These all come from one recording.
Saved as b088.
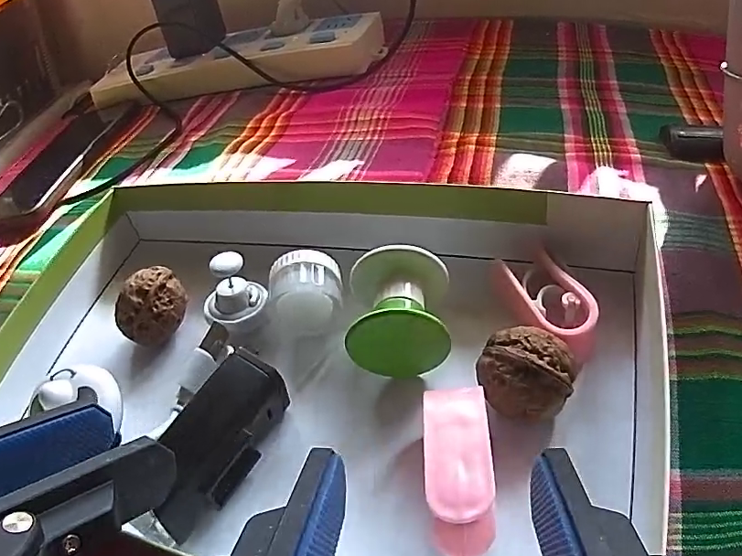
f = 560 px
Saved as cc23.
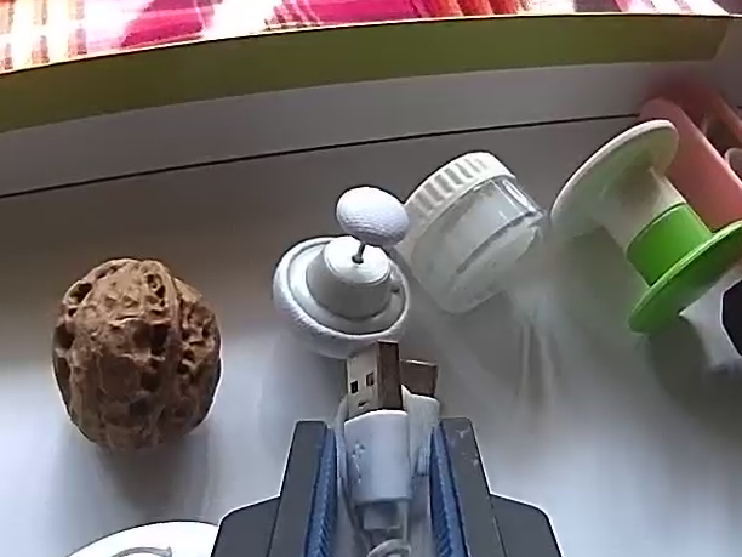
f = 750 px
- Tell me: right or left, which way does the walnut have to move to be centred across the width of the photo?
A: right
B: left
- A
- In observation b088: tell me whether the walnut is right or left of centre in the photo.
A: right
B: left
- A
